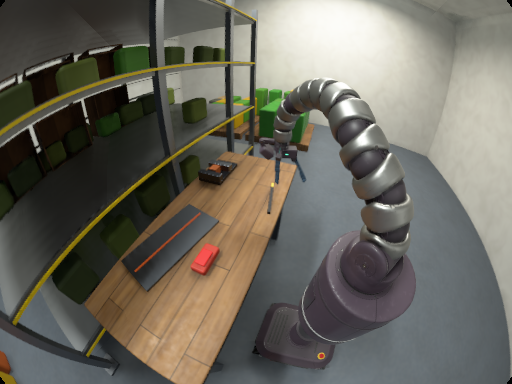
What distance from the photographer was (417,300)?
1.152 m

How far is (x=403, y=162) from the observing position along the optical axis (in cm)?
343.9

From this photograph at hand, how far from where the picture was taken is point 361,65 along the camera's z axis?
351.0 centimetres

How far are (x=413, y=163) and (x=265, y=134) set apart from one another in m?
3.664

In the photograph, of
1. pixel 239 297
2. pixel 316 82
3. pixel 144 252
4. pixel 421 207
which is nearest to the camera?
pixel 316 82

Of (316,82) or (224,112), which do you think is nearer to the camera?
(316,82)

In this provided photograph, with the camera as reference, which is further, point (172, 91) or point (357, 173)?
point (172, 91)

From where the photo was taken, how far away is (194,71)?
508.2cm

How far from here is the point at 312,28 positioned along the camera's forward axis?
336.7 cm

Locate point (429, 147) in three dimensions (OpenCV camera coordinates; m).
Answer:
(5.088, -1.305, 3.822)

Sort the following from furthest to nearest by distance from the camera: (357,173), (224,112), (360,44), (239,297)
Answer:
(360,44)
(224,112)
(239,297)
(357,173)

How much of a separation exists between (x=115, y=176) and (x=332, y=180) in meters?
2.661

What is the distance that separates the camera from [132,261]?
0.682 metres

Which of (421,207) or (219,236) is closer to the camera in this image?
(219,236)

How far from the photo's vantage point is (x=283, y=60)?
415.9cm

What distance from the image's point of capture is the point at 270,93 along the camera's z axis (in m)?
4.222

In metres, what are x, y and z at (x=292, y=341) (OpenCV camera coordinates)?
(0.224, 0.919, 0.902)

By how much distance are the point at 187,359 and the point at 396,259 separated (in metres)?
0.665

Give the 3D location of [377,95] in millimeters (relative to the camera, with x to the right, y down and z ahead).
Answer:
(3153, -2504, 3789)

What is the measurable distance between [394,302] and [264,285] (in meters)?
1.256

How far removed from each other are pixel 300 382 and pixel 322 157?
10.660 feet

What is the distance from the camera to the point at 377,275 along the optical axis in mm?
299

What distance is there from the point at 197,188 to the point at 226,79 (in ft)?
3.791
